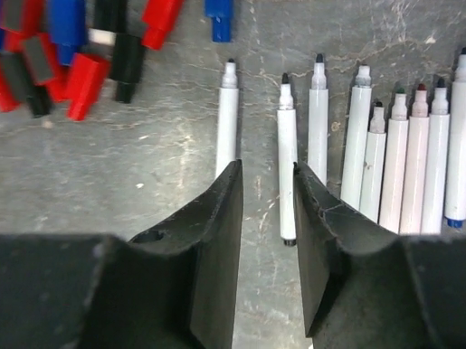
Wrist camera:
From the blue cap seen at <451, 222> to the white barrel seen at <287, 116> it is 0.10 m.
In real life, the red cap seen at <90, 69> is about 0.03 m long.
